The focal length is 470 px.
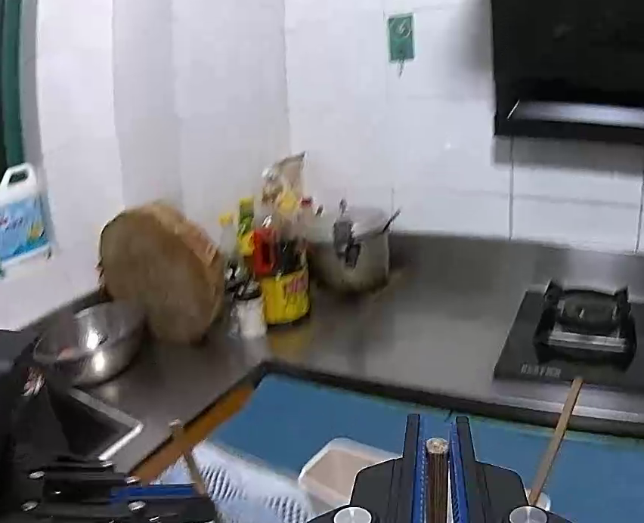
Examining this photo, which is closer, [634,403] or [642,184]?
[634,403]

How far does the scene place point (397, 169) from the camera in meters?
1.23

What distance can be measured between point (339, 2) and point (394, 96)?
1.100ft

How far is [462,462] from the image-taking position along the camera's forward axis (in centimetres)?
9.3

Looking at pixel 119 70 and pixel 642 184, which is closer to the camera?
pixel 642 184

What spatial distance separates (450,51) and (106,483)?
3.759 ft

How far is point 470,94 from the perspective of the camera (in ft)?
3.51

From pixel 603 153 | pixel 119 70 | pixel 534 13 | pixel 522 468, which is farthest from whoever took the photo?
pixel 119 70

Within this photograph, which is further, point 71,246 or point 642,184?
point 71,246

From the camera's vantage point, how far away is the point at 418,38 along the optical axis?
1.10 m

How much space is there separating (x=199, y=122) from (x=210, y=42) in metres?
0.21

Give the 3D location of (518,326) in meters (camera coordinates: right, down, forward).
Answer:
(0.407, 0.133, 0.905)

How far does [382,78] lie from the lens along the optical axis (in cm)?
118.0

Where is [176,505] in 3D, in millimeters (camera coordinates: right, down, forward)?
(-88, 129, 225)

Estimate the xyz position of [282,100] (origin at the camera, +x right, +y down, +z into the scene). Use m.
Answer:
(-0.134, -0.477, 1.332)

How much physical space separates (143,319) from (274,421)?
48.3 cm

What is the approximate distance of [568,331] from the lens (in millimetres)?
809

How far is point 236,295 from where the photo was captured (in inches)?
39.78

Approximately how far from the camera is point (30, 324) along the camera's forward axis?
95.9 cm

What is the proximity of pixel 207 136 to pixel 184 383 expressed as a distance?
1.932 ft

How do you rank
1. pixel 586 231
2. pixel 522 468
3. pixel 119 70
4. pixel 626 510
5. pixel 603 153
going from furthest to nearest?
1. pixel 119 70
2. pixel 586 231
3. pixel 603 153
4. pixel 522 468
5. pixel 626 510

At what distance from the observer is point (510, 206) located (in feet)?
3.60

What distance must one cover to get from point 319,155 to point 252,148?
0.692 ft
